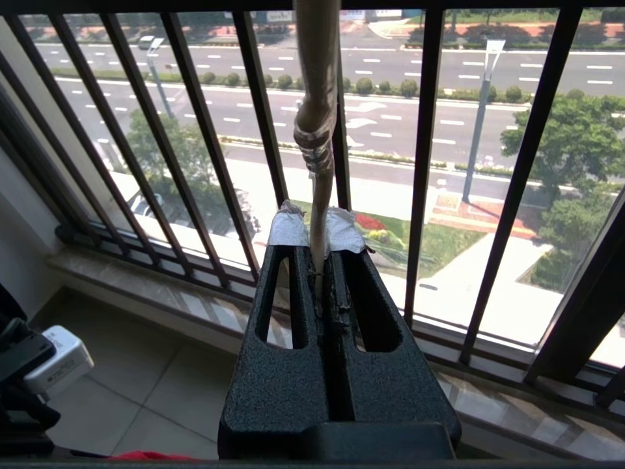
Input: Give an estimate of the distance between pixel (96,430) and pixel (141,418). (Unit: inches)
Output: Approx. 6.2 inches.
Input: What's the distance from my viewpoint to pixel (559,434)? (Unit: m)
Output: Approx. 0.873 meters.
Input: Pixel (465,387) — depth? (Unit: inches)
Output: Approx. 37.7 inches.
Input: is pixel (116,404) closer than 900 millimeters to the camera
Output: Nope.
